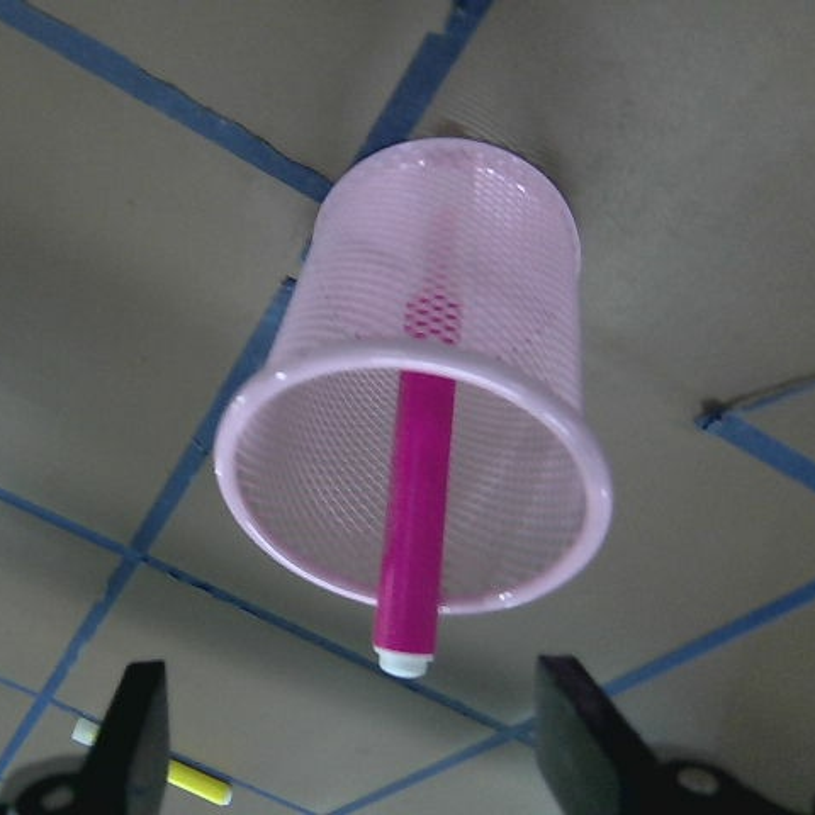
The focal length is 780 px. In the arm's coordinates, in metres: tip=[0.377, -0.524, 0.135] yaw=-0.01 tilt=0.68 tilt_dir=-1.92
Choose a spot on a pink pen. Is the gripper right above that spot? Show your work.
Pink pen: at (421, 511)
Going straight down, the gripper lands at: (378, 565)
Offset right in the image ~ 0.007 m
Offset up in the image ~ 0.009 m
Image right, in the arm's axes = (cos(yaw), sin(yaw)) = (cos(-0.01), sin(-0.01)) = (1.000, -0.010)
Image up, in the arm's axes = (-sin(yaw), cos(yaw)) = (0.010, 1.000)
Move = offset right * image right + offset up * image up = 0.007 * (1.000, -0.010) + 0.009 * (0.010, 1.000) = (0.007, 0.009) m
Target = tip + move = (0.377, -0.524) + (0.007, 0.009) = (0.384, -0.515) m
Distance to move = sqrt(0.007**2 + 0.009**2) = 0.011 m
Lined up (within 0.02 m)? 0.011 < 0.02, so yes
